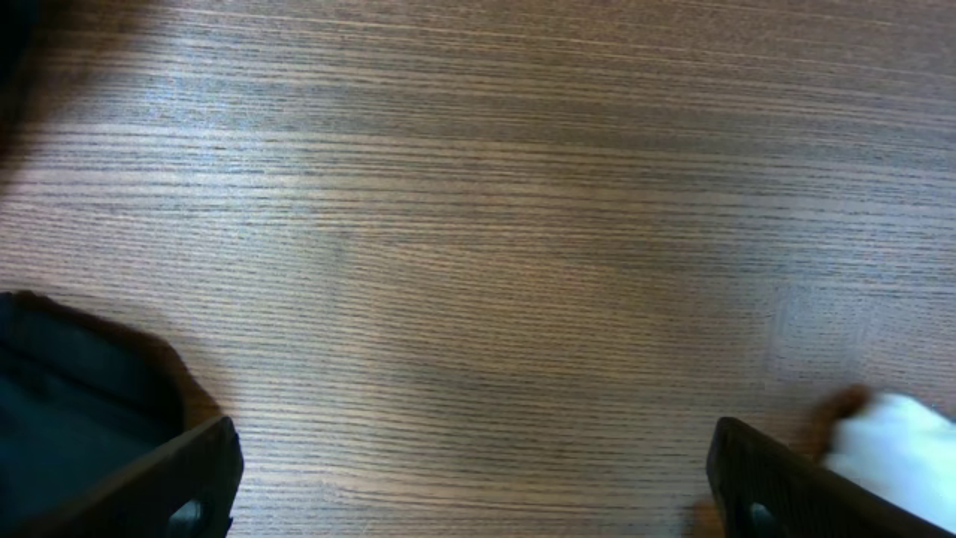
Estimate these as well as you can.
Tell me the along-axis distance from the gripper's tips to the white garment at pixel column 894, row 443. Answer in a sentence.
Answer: Only counting the approach direction, the white garment at pixel column 894, row 443 is forward of the fingertip plane by 7.4 centimetres.
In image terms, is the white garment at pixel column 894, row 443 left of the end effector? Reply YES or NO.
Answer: NO
